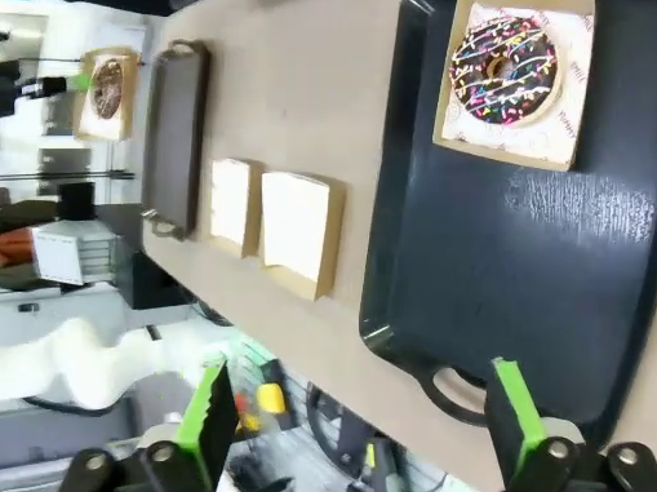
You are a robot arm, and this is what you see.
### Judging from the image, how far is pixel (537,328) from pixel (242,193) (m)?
0.480

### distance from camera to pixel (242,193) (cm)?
70.3

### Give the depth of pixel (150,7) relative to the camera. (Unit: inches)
96.2

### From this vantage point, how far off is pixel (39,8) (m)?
3.118

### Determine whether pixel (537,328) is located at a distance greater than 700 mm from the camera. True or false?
False.

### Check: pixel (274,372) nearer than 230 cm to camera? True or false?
True.

